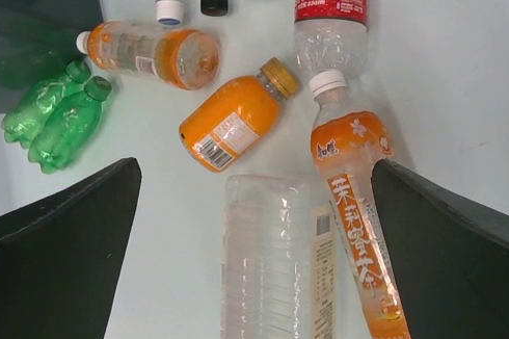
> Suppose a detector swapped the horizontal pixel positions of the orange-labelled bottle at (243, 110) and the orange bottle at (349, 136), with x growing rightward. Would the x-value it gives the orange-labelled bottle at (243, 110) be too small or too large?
Too large
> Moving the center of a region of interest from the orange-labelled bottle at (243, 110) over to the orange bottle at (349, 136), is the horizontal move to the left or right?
Right
